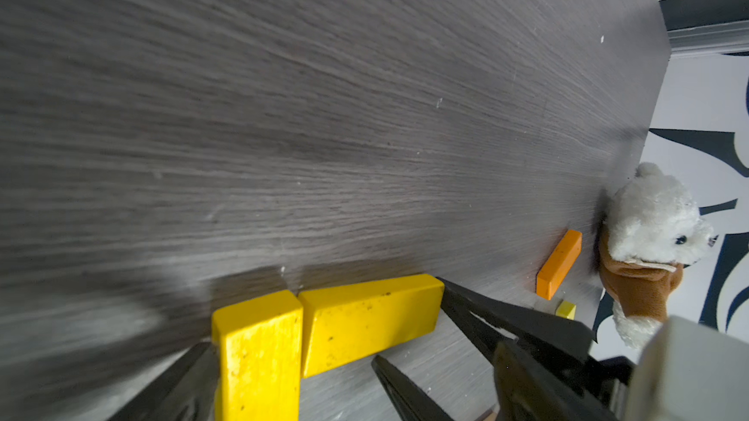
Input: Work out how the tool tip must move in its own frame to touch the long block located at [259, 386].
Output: 1.2 inches to the left / 0.4 inches down / 0.0 inches back.
